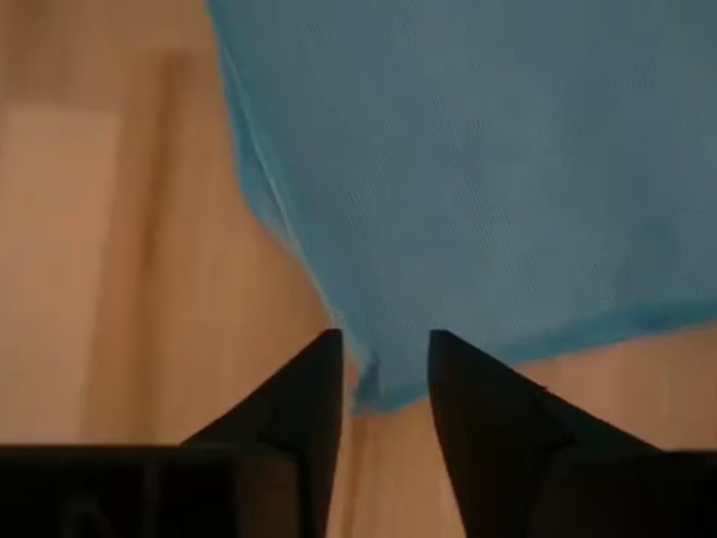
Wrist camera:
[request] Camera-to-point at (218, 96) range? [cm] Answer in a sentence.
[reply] I'd say 16.2 centimeters.
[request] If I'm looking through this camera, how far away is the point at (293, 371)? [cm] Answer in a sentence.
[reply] The point at (293, 371) sits about 8.2 centimeters away.
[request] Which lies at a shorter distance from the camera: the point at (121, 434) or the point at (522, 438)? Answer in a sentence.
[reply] The point at (522, 438) is the nearer one.
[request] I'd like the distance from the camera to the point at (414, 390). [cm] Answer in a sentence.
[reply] I'd say 16.1 centimeters.
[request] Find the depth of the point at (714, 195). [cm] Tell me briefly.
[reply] 17.4 centimeters, roughly.
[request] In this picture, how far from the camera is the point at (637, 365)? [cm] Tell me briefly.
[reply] 16.8 centimeters or so.
